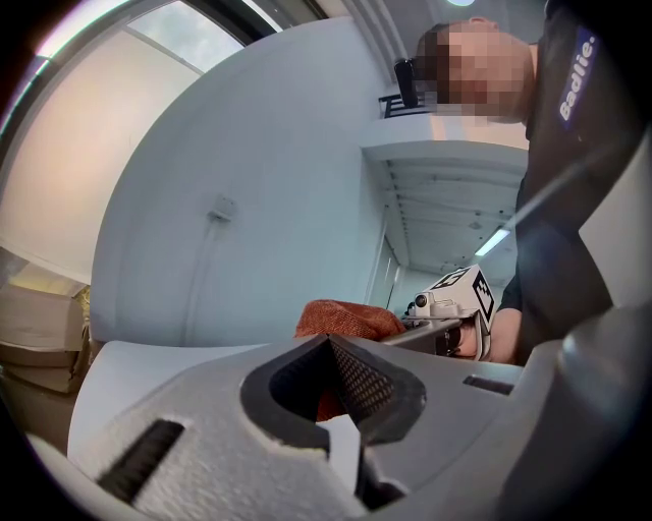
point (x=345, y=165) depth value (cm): 112.6
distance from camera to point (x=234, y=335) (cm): 59.7
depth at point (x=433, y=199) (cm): 191.4
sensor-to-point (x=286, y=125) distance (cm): 62.2
